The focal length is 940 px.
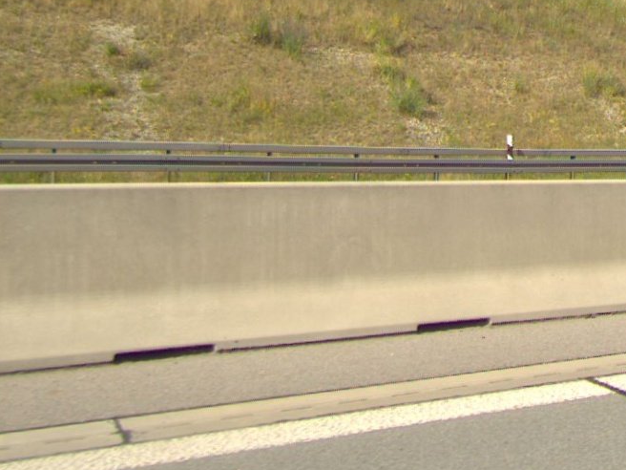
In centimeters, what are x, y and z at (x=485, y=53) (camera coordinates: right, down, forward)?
(600, -608, 3227)

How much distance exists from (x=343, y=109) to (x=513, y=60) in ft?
27.8

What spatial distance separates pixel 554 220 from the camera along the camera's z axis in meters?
7.22

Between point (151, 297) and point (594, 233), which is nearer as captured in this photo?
point (151, 297)

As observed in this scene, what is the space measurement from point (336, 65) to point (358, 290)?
23204mm

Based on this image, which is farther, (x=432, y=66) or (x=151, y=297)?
(x=432, y=66)

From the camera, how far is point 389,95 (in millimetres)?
28095

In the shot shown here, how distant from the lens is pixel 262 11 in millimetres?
29444

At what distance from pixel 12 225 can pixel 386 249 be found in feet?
7.79

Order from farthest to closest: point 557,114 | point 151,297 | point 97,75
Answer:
point 557,114 → point 97,75 → point 151,297

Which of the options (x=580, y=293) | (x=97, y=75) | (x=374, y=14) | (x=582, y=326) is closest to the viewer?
(x=582, y=326)

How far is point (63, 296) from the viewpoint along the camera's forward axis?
600 centimetres

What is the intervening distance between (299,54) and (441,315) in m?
23.1

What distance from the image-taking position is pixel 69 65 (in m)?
25.9

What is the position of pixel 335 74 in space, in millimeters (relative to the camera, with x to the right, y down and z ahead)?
(713, -4661, 28677)

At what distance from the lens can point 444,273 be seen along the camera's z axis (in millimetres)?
6857

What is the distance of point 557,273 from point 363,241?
1632 mm

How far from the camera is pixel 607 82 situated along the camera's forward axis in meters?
32.2

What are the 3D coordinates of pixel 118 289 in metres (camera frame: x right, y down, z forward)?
(-1.14, 0.30, 6.10)

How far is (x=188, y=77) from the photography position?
26.6 m

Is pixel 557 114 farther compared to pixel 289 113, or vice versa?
pixel 557 114

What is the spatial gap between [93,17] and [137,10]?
4.46ft

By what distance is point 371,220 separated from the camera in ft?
21.8
